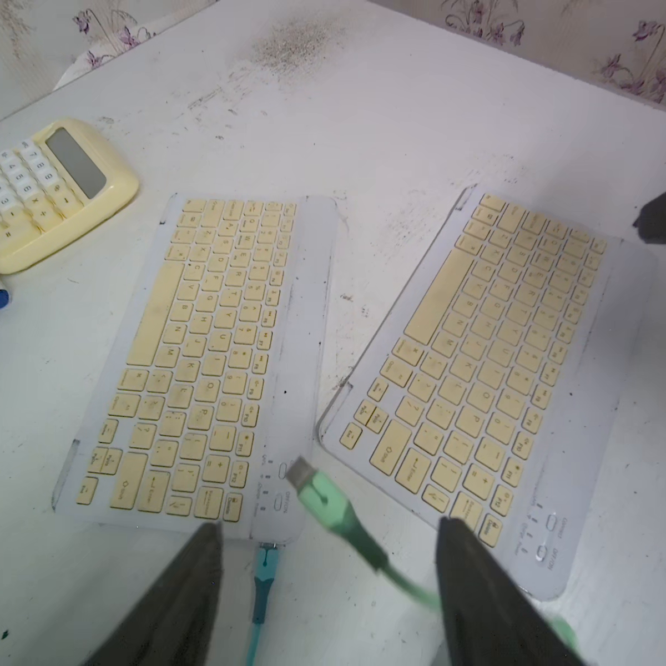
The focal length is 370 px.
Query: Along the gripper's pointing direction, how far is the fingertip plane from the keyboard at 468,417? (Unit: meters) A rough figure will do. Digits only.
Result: 0.12
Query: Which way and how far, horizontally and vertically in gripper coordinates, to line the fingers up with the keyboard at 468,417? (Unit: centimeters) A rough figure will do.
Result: right 8 and down 6
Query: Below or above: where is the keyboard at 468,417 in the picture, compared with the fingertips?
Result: above
